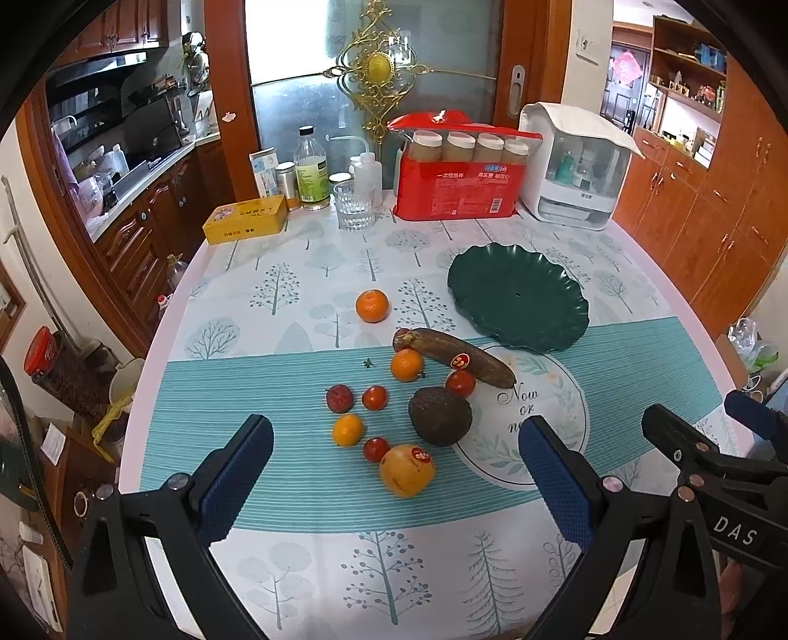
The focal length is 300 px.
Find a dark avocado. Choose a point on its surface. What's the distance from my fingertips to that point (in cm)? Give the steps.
Where the fingertips would meet: at (391, 412), depth ~ 13.1 cm
Dark avocado: at (440, 416), depth ~ 28.9 cm
Ahead = object depth - fingertip depth = 28.9 - 13.1 = 15.8 cm
Right of the fingertips ~ 4.7 cm
Down from the fingertips ~ 4.7 cm
Total distance = sqrt(ahead**2 + right**2 + down**2) = sqrt(15.8**2 + 4.7**2 + 4.7**2) = 17.1 cm
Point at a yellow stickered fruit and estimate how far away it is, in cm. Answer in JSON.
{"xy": [406, 470], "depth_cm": 25.1}
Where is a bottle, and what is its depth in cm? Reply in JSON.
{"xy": [311, 170], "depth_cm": 57.0}
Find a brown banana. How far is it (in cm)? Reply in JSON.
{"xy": [455, 357], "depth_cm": 35.7}
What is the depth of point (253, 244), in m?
0.563
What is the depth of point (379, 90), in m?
0.542
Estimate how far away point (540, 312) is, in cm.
43.8
